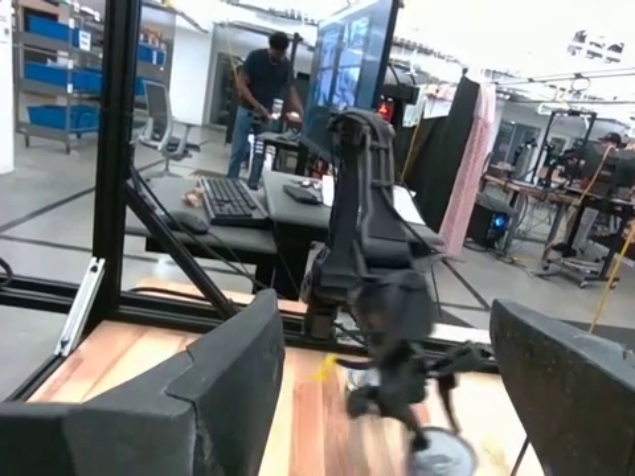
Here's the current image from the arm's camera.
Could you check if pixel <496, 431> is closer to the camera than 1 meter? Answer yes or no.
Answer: yes
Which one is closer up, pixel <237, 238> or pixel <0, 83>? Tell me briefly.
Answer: pixel <237, 238>
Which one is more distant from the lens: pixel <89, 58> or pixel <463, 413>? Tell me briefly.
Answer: Pixel <89, 58>, by depth.
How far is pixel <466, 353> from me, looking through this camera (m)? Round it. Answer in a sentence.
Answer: I'd estimate 0.53 meters.
